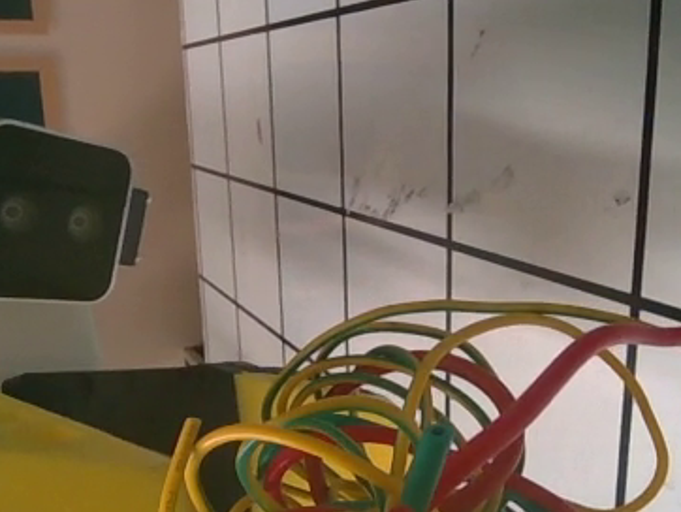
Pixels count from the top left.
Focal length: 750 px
depth to point column 183, row 134 - 73.6 cm.
sensor-to-point column 174, row 488 distance - 10.6 cm.
point column 680, row 95 depth value - 19.6 cm.
point column 599, row 78 depth (from camera) - 22.1 cm.
point column 166, row 59 distance from lens - 71.5 cm.
camera range to point column 79, row 223 - 19.0 cm.
point column 661, row 112 distance from viewpoint - 20.2 cm.
